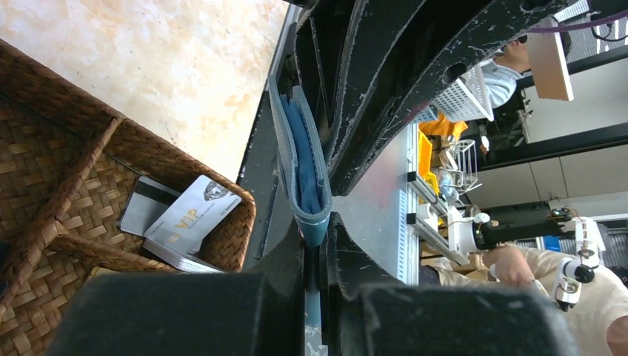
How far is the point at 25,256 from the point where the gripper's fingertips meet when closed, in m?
0.18

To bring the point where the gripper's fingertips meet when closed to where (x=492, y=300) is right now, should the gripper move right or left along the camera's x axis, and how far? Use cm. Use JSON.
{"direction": "right", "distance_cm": 1.8}

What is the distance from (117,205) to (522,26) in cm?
33.1

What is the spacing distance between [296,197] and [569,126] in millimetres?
5130

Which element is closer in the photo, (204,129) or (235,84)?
(204,129)

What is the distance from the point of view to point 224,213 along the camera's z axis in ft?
1.10

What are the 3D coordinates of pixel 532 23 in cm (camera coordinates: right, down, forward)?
(6.8, -5.0, 10.2)

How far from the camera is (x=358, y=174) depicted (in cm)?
15.7

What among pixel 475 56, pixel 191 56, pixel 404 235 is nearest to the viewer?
pixel 475 56

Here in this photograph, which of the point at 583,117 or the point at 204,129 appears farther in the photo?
the point at 583,117

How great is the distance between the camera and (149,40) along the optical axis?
1.173ft

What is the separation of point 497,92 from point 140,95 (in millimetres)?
1669

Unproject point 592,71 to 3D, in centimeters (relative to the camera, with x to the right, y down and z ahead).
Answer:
(331.0, -129.0, 383.9)

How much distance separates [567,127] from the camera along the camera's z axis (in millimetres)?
4060

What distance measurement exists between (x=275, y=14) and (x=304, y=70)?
1.520ft

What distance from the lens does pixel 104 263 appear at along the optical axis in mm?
264

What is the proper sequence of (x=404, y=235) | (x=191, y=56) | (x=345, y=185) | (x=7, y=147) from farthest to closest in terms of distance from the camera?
(x=404, y=235), (x=191, y=56), (x=7, y=147), (x=345, y=185)

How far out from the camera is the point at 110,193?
11.67 inches

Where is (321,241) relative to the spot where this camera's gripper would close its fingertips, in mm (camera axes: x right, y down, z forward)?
(1, 1, -44)

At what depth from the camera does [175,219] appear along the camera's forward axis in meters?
0.31

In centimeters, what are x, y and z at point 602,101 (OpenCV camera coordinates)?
(338.3, -90.7, 377.9)

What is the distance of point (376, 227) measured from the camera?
0.70m

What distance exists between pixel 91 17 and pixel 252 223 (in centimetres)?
25.8

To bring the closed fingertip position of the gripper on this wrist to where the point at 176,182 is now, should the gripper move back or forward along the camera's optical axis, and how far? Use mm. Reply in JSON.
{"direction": "forward", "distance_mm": 186}

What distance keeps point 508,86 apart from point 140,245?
1.75 metres

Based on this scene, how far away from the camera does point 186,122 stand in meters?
0.38

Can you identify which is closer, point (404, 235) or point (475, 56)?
point (475, 56)
